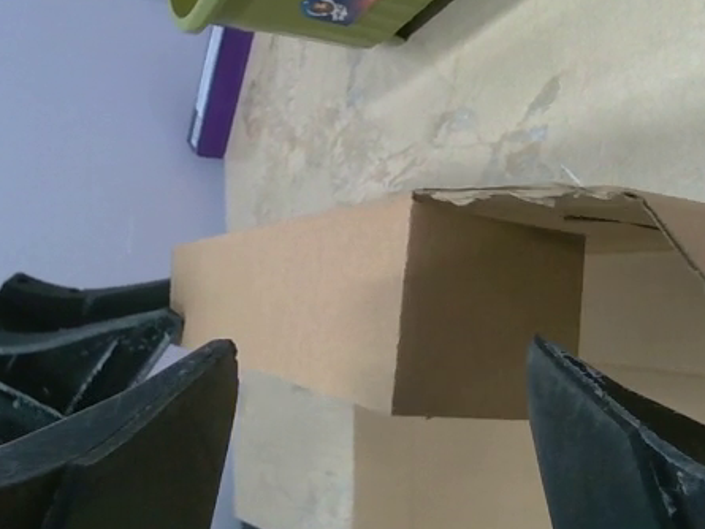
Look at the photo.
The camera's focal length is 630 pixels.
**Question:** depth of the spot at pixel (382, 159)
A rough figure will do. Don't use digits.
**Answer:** fifty-two centimetres

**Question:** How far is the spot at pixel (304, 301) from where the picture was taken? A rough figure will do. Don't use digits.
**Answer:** twenty-one centimetres

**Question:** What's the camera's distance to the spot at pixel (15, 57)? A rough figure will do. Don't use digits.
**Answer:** seventy-nine centimetres

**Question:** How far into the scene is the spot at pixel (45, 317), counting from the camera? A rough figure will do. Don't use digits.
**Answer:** forty centimetres

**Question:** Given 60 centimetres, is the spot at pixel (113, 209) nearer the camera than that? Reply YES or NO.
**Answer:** NO

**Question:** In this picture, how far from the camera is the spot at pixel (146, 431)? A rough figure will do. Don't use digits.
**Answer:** ten centimetres

